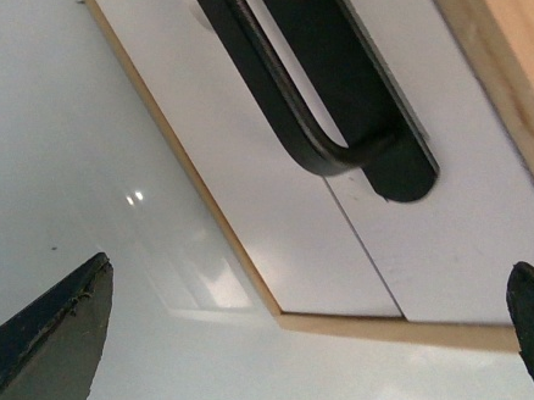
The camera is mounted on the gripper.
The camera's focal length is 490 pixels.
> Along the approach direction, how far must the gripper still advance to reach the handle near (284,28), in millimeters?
74
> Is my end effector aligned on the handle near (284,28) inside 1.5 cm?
No.
